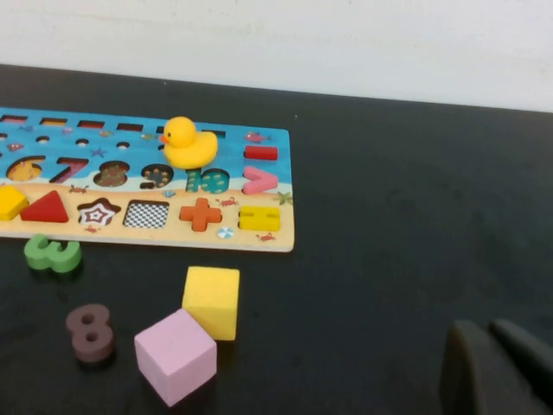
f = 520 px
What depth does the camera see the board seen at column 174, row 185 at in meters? 0.443 meters
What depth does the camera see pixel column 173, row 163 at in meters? 0.455 meters
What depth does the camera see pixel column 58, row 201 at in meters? 0.419 meters
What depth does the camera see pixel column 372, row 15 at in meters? 0.553 meters
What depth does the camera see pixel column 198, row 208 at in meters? 0.416 meters
